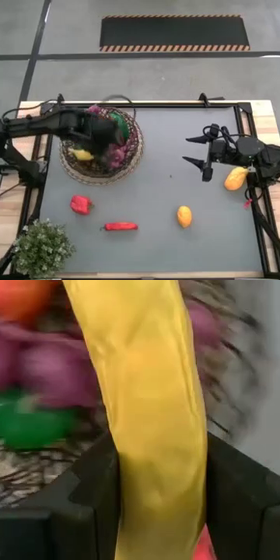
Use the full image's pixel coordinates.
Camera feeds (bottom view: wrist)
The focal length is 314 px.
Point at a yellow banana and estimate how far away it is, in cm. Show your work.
Position in the image: (142, 357)
Edge pixels: (101, 389), (196, 369)
Size in pixels = √((196 - 101)² + (389 - 369)²) = 97 px
True size ≈ 2.7 cm
Depth = focal length × true size / size in pixels = 314 × 2.7 / 97 = 8.7 cm
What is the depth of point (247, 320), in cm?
32.9
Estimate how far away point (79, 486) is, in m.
0.066
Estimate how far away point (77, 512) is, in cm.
5.5
